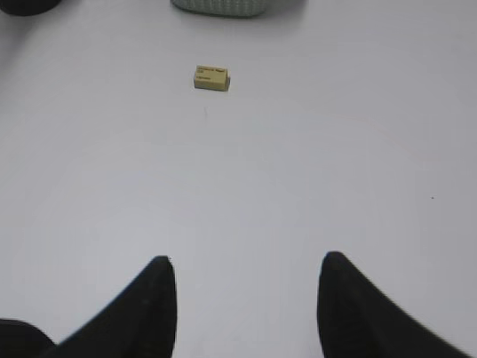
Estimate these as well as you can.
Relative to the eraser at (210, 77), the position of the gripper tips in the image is lower.
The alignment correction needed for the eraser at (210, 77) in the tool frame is 3.3 centimetres to the left and 0.1 centimetres up.
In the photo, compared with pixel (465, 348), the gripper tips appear higher.
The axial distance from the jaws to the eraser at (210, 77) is 34.6 centimetres.
